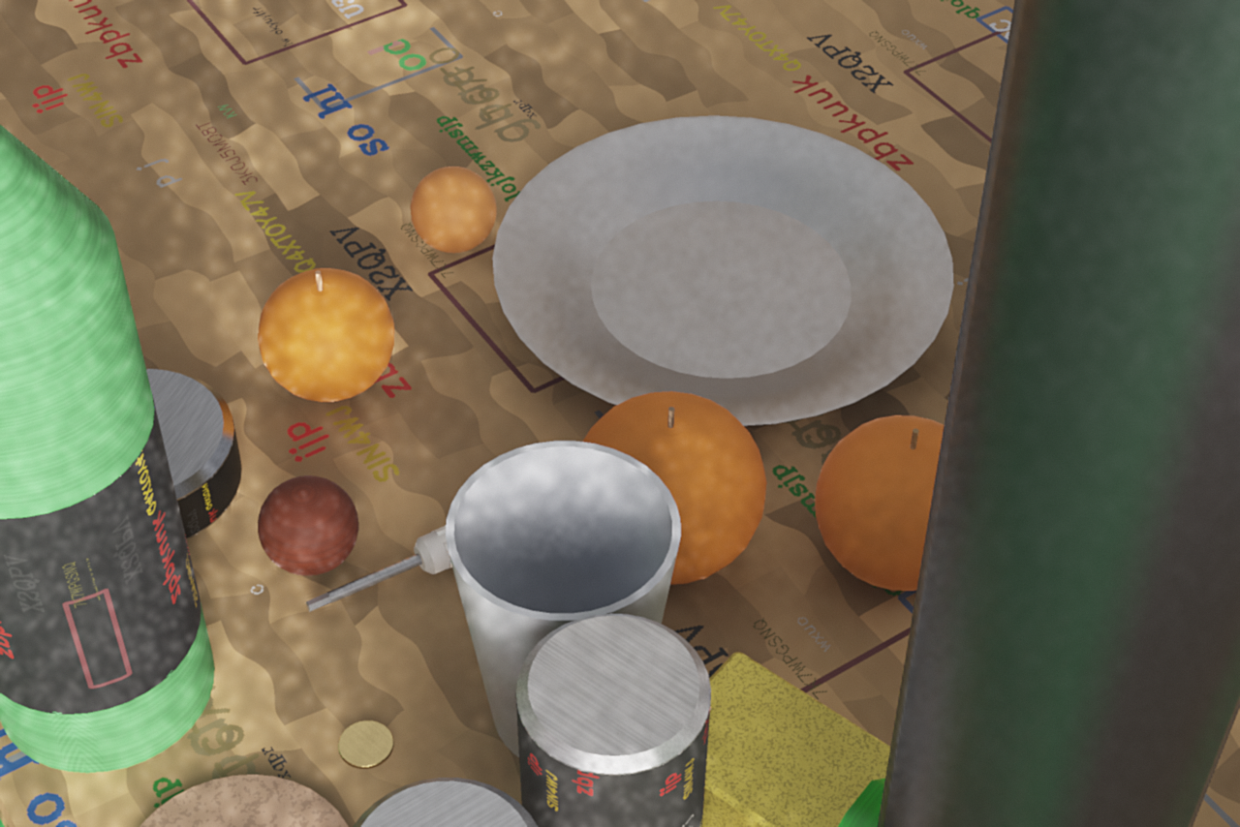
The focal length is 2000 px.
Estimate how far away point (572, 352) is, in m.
0.934
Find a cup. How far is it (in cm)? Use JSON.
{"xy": [555, 553], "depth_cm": 79.3}
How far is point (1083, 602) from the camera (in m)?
0.384
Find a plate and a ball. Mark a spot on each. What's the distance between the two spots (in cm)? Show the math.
Plate: pixel (724, 267), depth ≈ 99.2 cm
Ball: pixel (453, 209), depth ≈ 97.3 cm
Gap in the image plane ≈ 13.5 cm
Depth gap = 99.2 − 97.3 = 1.9 cm
Straight-line distance = √(gap in the image plane² + depth gap²) = √(13.5² + 1.9²) = 13.6 cm
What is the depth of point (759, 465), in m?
0.833
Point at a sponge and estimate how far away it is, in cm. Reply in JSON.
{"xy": [781, 753], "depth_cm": 75.5}
